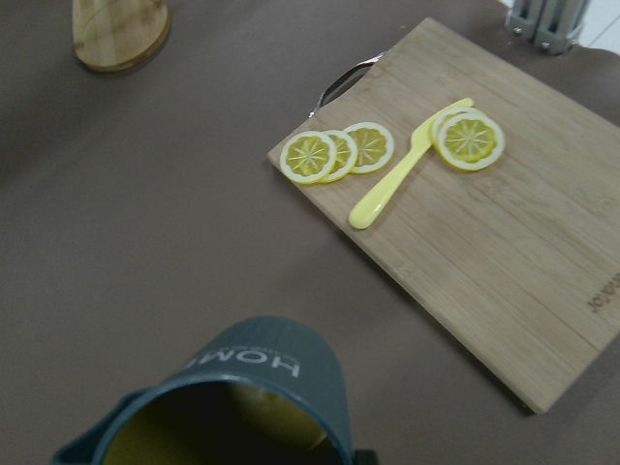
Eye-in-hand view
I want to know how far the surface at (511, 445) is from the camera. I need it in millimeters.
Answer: 330 millimeters
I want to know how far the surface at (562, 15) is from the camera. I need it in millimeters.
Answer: 413 millimeters
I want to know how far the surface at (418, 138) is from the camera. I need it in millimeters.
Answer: 425 millimeters
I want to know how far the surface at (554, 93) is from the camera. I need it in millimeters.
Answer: 422 millimeters
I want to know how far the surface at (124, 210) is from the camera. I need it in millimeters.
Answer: 488 millimeters
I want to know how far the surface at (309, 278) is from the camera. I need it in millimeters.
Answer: 414 millimeters
